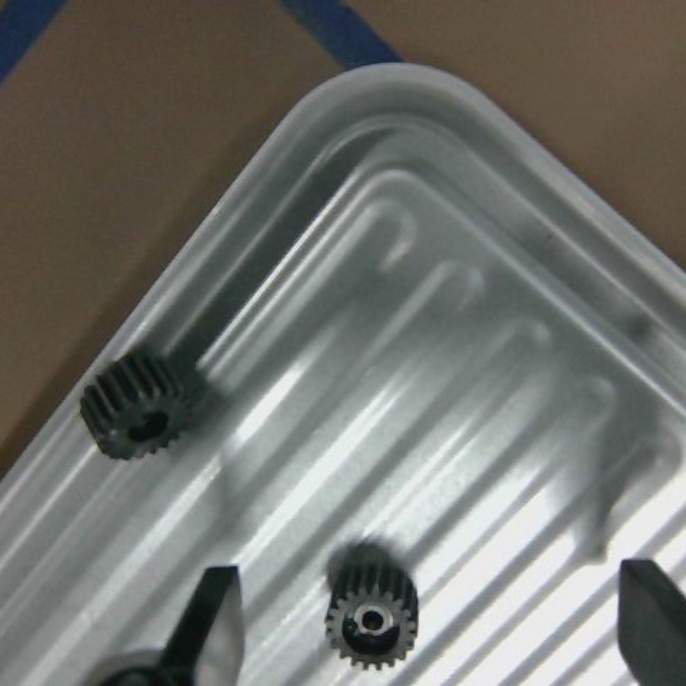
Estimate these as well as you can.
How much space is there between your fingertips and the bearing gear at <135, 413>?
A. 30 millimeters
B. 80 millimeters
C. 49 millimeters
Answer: B
